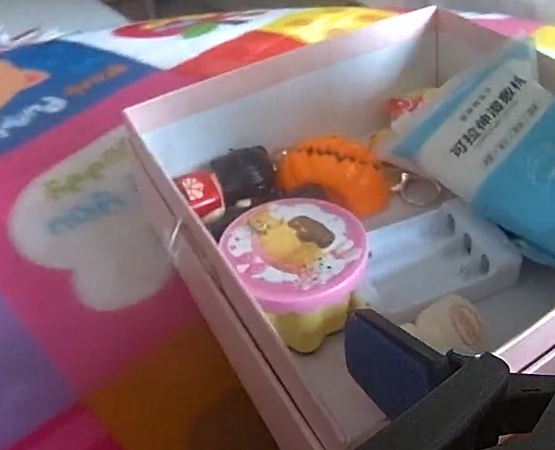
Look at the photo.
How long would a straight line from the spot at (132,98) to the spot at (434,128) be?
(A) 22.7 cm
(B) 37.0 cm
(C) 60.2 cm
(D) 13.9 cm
(A)
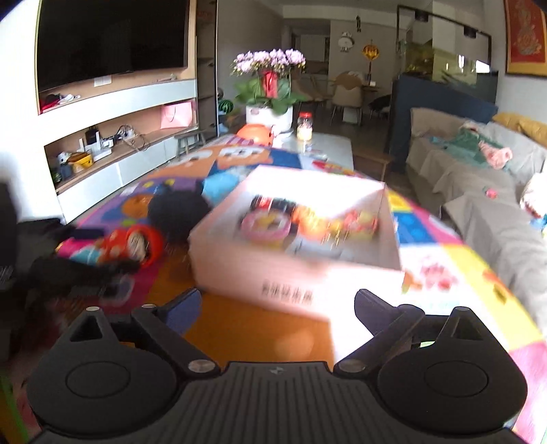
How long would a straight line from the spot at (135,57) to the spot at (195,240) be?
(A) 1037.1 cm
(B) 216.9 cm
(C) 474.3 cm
(B)
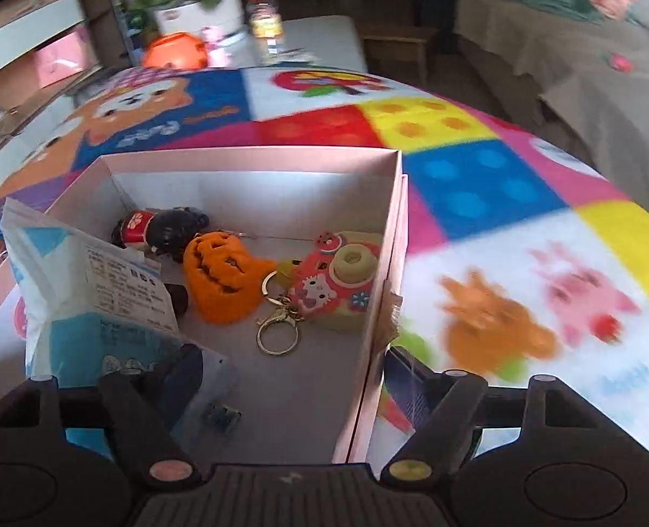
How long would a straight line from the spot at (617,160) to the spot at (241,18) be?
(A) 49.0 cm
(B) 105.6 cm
(B)
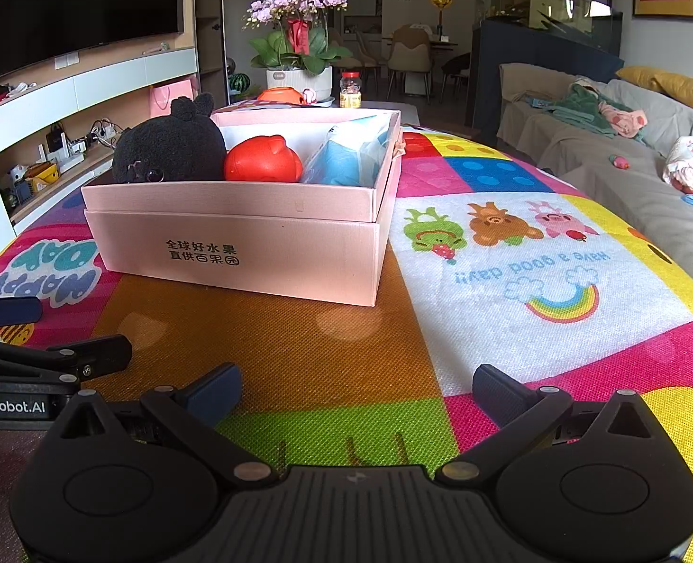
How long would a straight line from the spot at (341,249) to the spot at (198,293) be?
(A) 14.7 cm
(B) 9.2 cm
(B)
